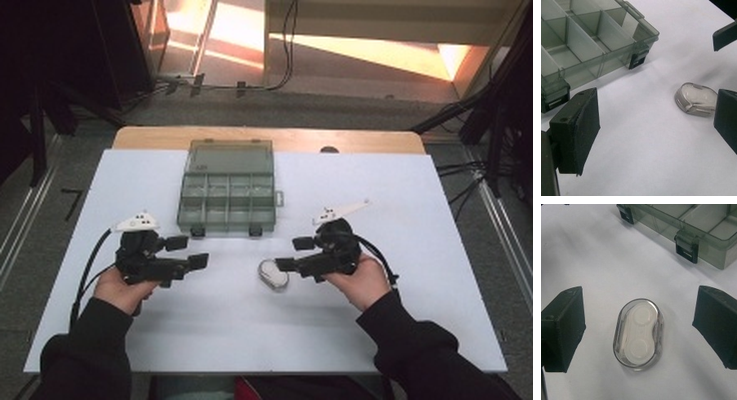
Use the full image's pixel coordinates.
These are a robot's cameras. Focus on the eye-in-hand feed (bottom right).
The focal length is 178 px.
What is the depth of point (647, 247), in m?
0.223
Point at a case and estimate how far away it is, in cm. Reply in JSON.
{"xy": [638, 334], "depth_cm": 15.3}
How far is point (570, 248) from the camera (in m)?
0.285
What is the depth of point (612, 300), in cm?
20.3
